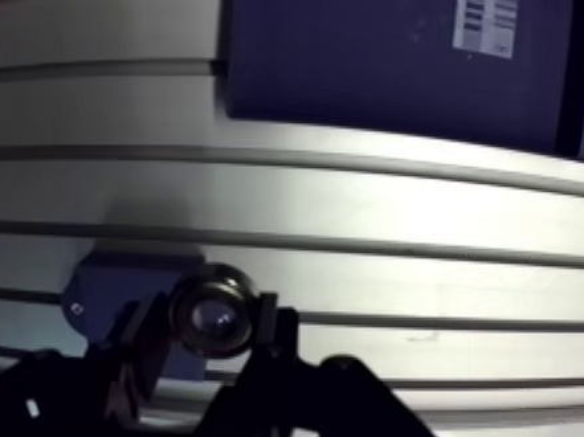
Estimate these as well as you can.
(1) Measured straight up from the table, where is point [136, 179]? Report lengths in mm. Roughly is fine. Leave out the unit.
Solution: 0
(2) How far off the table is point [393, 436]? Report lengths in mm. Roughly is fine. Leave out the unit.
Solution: 202
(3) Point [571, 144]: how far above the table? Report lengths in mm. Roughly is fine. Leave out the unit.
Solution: 20
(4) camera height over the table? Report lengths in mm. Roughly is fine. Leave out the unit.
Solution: 281
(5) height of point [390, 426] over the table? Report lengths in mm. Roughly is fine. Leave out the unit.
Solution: 199
